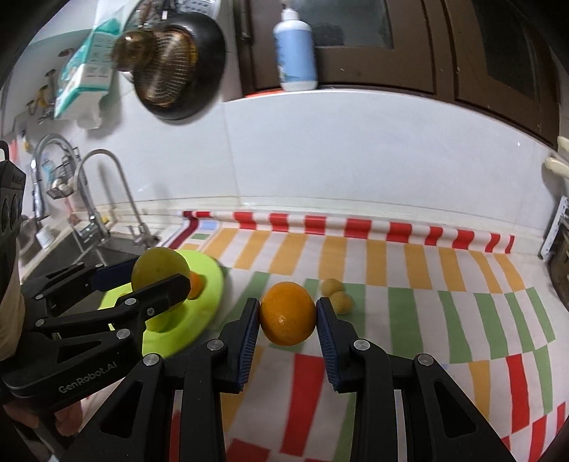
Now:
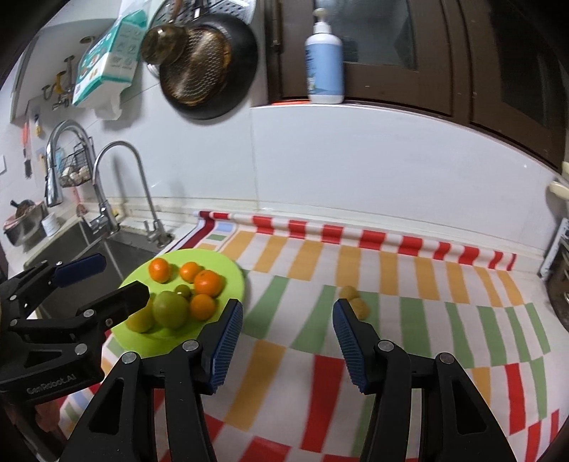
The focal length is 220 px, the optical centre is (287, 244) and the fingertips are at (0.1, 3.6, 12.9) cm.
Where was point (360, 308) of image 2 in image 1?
[341, 302]
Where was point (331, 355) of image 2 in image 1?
[312, 353]
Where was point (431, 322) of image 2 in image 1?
[423, 313]
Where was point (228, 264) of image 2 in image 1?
[208, 263]
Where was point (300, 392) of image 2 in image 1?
[280, 392]
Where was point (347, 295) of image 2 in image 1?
[329, 289]
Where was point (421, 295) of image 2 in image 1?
[411, 284]
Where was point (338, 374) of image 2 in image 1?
[319, 373]
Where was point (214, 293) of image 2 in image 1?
[194, 293]
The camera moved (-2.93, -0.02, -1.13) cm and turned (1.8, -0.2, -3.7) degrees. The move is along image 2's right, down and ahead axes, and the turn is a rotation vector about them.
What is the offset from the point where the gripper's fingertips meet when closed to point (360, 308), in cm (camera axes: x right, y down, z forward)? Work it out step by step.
Same point in image 1: (341, 302)
Lens distortion: too large to triangulate
Depth by eye ≈ 25.1 cm
Right of the camera ≈ 8.9 cm
Down from the camera ≈ 7.9 cm
Offset = (right, down, depth) - fingertips = (8.9, 7.9, 25.1) - (0.1, 3.6, 12.9) = (8.8, 4.3, 12.2) cm
Is that point where the fingertips would close? no
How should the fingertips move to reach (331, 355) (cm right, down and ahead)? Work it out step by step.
Same point in image 1: (312, 353)
Lens distortion: too large to triangulate
Depth by eye ≈ 22.1 cm
Right of the camera ≈ 5.0 cm
Down from the camera ≈ 12.5 cm
Offset = (right, down, depth) - fingertips = (5.0, 12.5, 22.1) - (0.1, 3.6, 12.9) = (4.9, 8.9, 9.2) cm
Is that point where the fingertips would close? no
